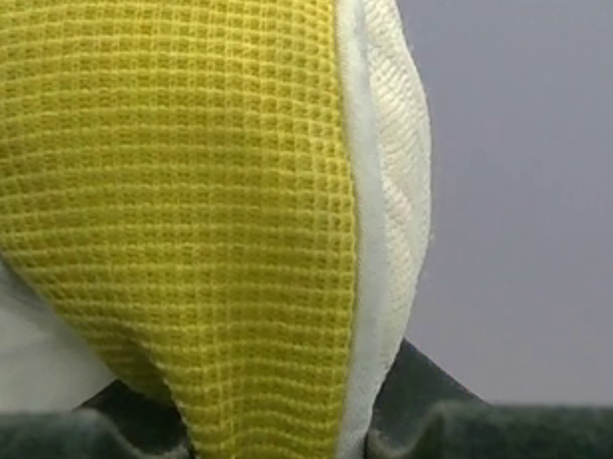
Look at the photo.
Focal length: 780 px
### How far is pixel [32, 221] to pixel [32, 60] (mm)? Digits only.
16

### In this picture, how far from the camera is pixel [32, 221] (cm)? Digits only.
7.7

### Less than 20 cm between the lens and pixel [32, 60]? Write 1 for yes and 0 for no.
1

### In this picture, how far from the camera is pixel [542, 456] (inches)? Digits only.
1.3

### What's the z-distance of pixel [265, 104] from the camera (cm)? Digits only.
7.3

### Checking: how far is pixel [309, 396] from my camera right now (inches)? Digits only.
3.0

